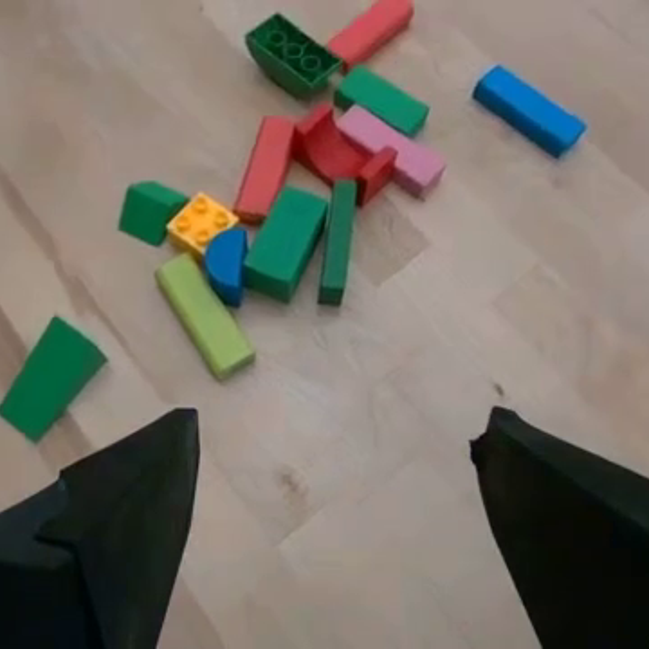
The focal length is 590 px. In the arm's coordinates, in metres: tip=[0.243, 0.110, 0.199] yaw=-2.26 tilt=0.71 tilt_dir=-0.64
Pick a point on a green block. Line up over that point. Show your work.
Green block: at (65, 359)
Going straight down, the gripper lands at: (326, 500)
Gap right in the picture: about -0.143 m
Gap up in the picture: about 0.074 m
Picture right, in the arm's axes = (cos(yaw), sin(yaw)) = (cos(-2.26), sin(-2.26)) = (-0.636, -0.772)
Picture up, in the arm's axes = (-sin(yaw), cos(yaw)) = (0.772, -0.636)
Move = gap right * picture right + gap up * picture up = -0.143 * (-0.636, -0.772) + 0.074 * (0.772, -0.636) = (0.148, 0.063) m
Goal = tip + move = (0.243, 0.110) + (0.148, 0.063) = (0.391, 0.173) m
Length of the move = sqrt(0.148^2 + 0.063^2) = 0.161 m
Lined up before the move (within 0.02 m)? 0.161 >= 0.02, so no
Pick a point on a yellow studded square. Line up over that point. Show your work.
Yellow studded square: at (206, 217)
Going straight down, the gripper lands at: (326, 500)
Gap right in the picture: about -0.070 m
Gap up in the picture: about 0.163 m
Picture right, in the arm's axes = (cos(yaw), sin(yaw)) = (cos(-2.26), sin(-2.26)) = (-0.636, -0.772)
Picture up, in the arm's axes = (-sin(yaw), cos(yaw)) = (0.772, -0.636)
Move = gap right * picture right + gap up * picture up = -0.070 * (-0.636, -0.772) + 0.163 * (0.772, -0.636) = (0.170, -0.050) m
Goal = tip + move = (0.243, 0.110) + (0.170, -0.050) = (0.413, 0.060) m
Length of the move = sqrt(0.170^2 + (-0.050)^2) = 0.177 m
Lined up before the move (within 0.02 m)? 0.177 >= 0.02, so no
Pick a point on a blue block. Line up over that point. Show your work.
Blue block: at (507, 96)
Going straight down, the gripper lands at: (326, 500)
Gap right in the picture: about 0.129 m
Gap up in the picture: about 0.263 m
Picture right, in the arm's axes = (cos(yaw), sin(yaw)) = (cos(-2.26), sin(-2.26)) = (-0.636, -0.772)
Picture up, in the arm's axes = (-sin(yaw), cos(yaw)) = (0.772, -0.636)
Move = gap right * picture right + gap up * picture up = 0.129 * (-0.636, -0.772) + 0.263 * (0.772, -0.636) = (0.121, -0.267) m
Goal = tip + move = (0.243, 0.110) + (0.121, -0.267) = (0.364, -0.157) m
Length of the move = sqrt(0.121^2 + (-0.267)^2) = 0.293 m
Lined up before the move (within 0.02 m)? 0.293 >= 0.02, so no
